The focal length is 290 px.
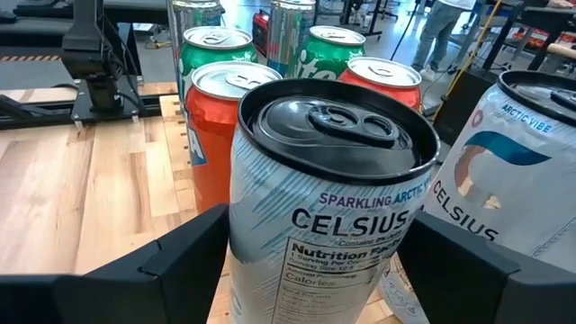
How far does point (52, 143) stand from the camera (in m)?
0.558

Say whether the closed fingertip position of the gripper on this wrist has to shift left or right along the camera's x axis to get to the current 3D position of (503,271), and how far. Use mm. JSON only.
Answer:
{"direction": "right", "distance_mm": 34}

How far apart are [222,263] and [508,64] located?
13.563 ft

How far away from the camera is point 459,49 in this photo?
3.669 meters

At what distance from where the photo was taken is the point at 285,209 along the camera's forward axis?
70mm

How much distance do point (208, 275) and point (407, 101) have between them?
175 mm

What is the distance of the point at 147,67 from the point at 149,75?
199 millimetres

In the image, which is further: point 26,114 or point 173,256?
point 26,114

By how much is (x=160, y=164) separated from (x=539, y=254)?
54.5 centimetres

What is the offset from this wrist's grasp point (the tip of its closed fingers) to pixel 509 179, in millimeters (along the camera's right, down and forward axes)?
(77, -12, 4)

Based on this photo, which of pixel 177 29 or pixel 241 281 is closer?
pixel 241 281

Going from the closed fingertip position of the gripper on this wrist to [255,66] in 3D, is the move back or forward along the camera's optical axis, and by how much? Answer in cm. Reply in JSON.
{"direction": "forward", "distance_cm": 8.2}

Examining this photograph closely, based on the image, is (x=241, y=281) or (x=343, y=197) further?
(x=241, y=281)

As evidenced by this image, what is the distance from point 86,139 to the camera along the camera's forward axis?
0.580 metres

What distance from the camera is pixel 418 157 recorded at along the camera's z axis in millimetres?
77

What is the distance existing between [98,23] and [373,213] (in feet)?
2.244

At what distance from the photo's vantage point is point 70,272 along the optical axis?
368mm

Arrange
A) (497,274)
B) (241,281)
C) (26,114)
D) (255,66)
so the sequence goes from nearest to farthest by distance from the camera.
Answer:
(497,274), (241,281), (255,66), (26,114)

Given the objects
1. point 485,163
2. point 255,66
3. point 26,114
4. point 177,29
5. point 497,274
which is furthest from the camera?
point 26,114

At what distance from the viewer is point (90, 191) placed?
1.561 feet

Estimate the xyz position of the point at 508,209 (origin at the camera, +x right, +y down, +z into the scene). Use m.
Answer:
(0.090, 0.018, 0.117)

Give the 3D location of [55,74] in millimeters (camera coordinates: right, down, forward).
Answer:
(-1953, -760, 2465)

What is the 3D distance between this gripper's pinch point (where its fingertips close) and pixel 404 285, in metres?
0.114

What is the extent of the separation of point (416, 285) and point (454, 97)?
2.459 meters

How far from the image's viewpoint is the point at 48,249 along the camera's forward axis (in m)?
0.389

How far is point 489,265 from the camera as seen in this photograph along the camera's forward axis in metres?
0.062

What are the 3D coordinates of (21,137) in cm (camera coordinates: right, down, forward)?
(-51.1, -5.2, 56.2)
